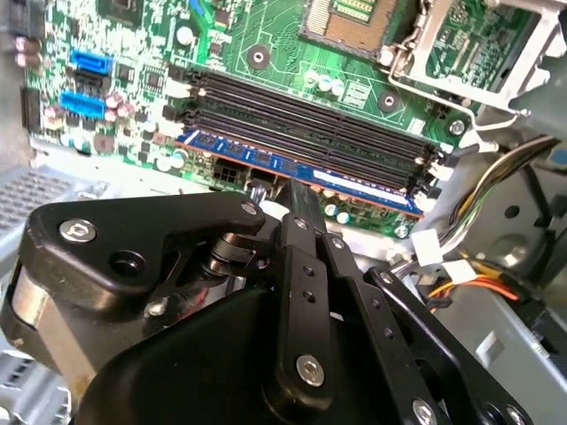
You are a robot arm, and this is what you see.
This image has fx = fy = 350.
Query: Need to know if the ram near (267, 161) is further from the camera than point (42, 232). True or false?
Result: true
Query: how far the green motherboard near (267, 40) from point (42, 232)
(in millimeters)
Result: Close to 154mm.
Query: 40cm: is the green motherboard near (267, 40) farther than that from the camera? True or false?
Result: false
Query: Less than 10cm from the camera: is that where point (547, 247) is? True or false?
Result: false
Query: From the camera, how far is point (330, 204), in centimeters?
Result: 21.5cm, roughly.
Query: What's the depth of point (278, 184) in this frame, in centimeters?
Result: 20.3cm, roughly.
